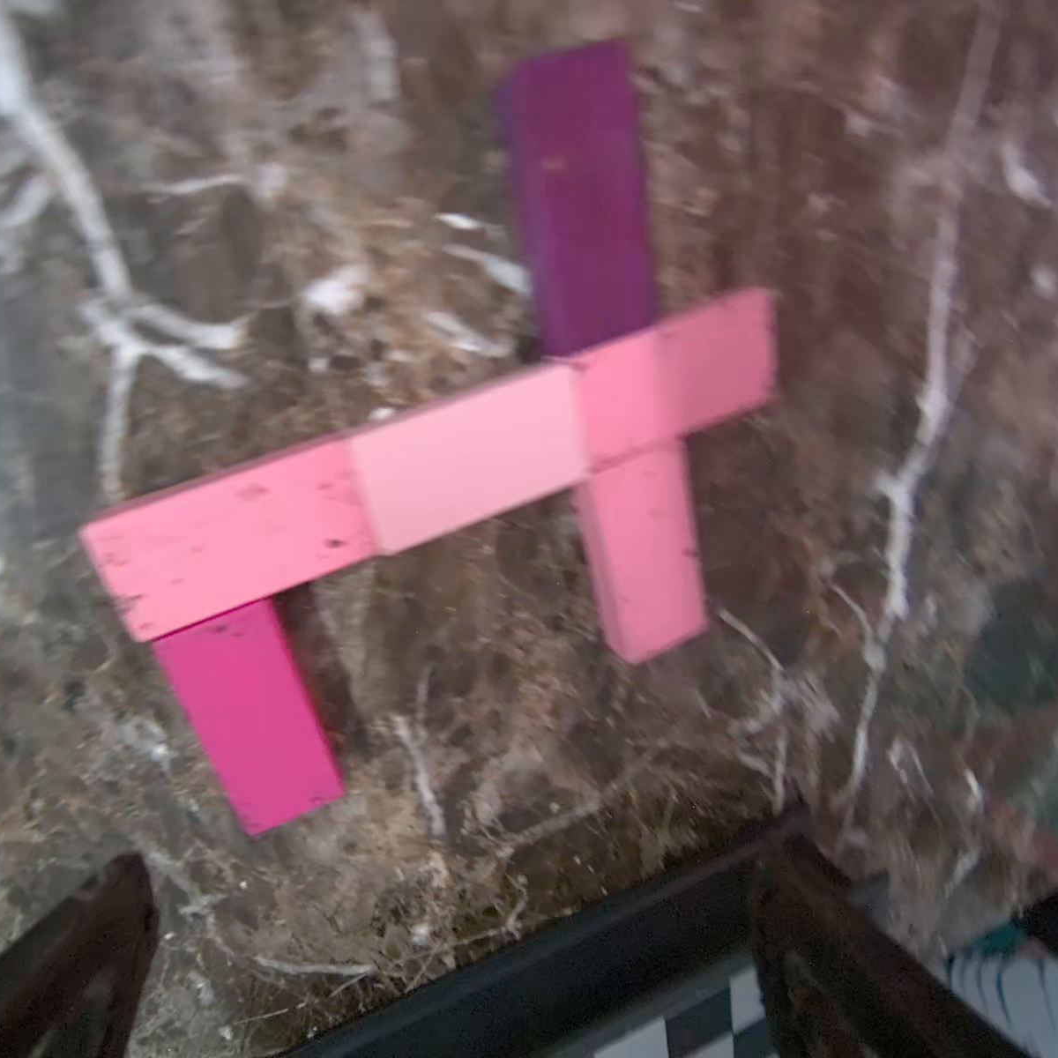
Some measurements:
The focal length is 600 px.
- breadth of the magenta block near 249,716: 3 cm.
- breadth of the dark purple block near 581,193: 3 cm.
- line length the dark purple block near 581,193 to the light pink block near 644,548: 9 cm.
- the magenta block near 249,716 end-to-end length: 6 cm.
